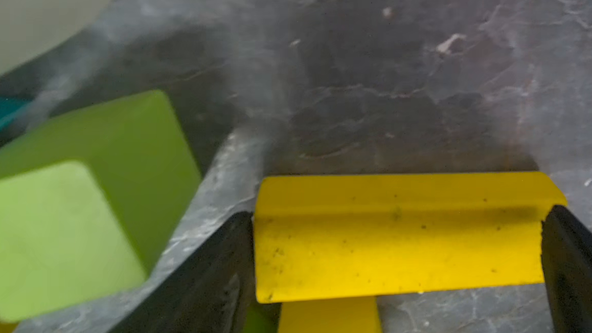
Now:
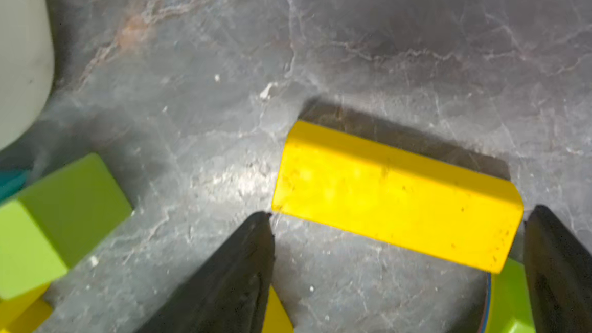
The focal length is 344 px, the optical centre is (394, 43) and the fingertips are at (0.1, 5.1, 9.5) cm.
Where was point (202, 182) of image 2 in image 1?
[319, 152]
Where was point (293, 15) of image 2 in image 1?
out of view
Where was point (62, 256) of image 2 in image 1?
[140, 253]
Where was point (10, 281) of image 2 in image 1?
[24, 291]
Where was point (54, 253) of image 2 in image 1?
[130, 251]
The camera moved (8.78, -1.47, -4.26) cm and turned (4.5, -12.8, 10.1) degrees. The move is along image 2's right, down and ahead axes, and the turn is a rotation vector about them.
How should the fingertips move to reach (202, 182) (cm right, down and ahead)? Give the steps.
In image 1: (319, 152)
Lens distortion: small
Without the rotation = (319, 152) rotated by (-4.5, 12.8, -10.1) degrees = (418, 185)
Parallax in x = 418 - 202 = 216 px
Pixels from centre = 418 - 394 = 24 px
Depth = (focal length × move right - pixels from centre × move ahead) / parallax = (344 × 8.78 - 24 × (-4.26)) / 216 = (3020.32 - (-102.24)) / 216 = 3122.56 / 216 = 14.5 cm
Right of the camera ≈ -8.1 cm
Down from the camera ≈ 5.4 cm
Offset = (right, down, depth) - fingertips = (-8.1, 5.4, 14.5) - (0.1, 5.1, 9.5) = (-8.2, 0.3, 5.0) cm
Between the fingers? no
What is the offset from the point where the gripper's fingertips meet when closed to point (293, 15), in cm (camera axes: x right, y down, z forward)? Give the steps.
In image 1: out of view, so can't triangulate
Depth ≈ 12.9 cm
Right of the camera = (x - centre x) × depth / focal length = (293 - 394) × 12.9 / 344 = -3.8 cm
Down from the camera = (y - centre y) × depth / focal length = (15 - 43) × 12.9 / 344 = -1.1 cm
Offset = (right, down, depth) - fingertips = (-3.8, -1.1, 12.9) - (0.1, 5.1, 9.5) = (-3.9, -6.2, 3.4) cm
Between the fingers? no
